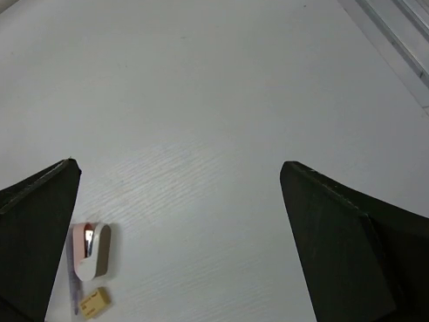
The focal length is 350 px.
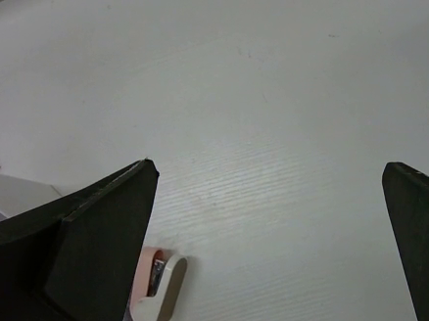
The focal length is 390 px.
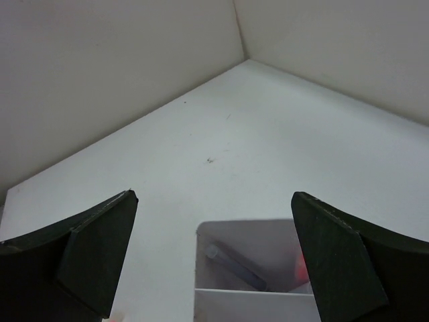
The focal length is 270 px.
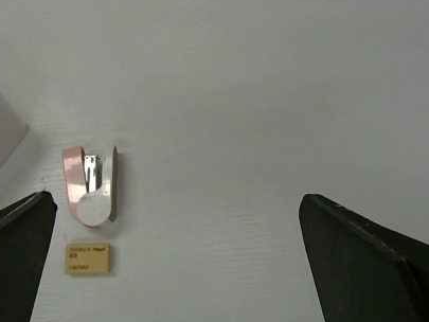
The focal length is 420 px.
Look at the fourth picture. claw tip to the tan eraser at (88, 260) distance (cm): 18.2
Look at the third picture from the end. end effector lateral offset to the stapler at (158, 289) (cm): left by 9.5
